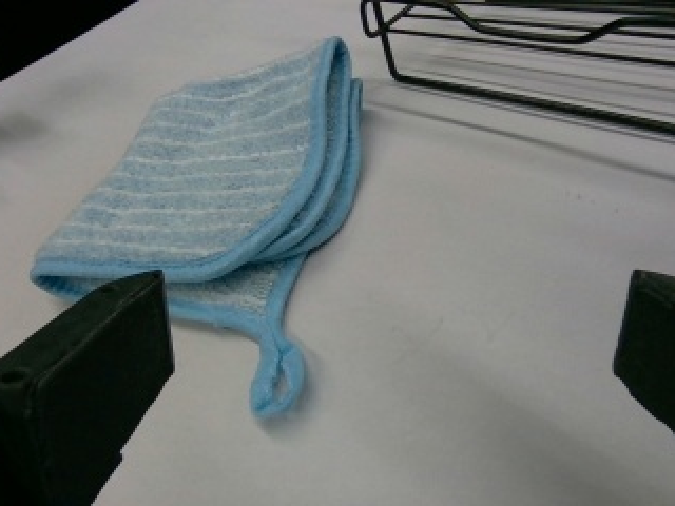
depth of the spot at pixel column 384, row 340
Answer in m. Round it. 0.17 m
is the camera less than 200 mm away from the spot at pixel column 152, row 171 no
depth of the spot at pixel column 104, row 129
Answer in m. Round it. 0.37 m
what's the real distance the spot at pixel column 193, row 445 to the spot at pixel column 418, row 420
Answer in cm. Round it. 8 cm
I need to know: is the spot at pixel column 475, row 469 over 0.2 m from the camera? no
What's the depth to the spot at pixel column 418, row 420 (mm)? 147 mm
